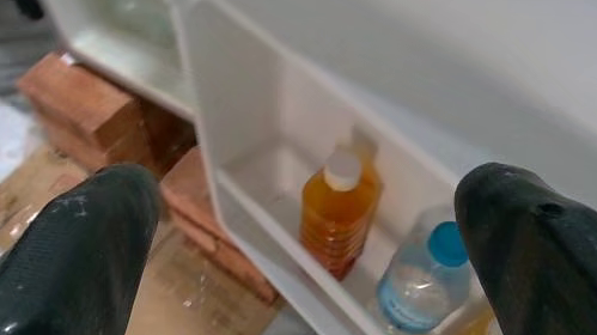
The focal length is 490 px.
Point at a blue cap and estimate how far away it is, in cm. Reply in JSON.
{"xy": [446, 245], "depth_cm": 36.8}
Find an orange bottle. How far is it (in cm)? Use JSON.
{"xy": [340, 214], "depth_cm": 42.1}
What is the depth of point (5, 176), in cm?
97.8
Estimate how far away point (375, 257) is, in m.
0.528
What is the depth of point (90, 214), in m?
0.073
